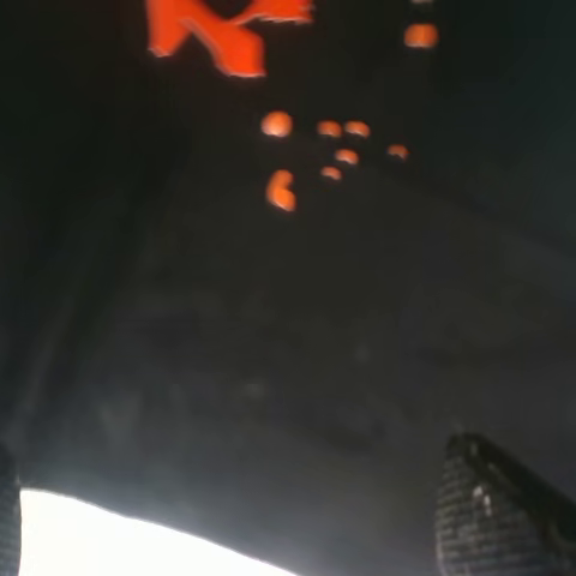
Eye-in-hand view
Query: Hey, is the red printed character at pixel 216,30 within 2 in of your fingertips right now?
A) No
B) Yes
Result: A)
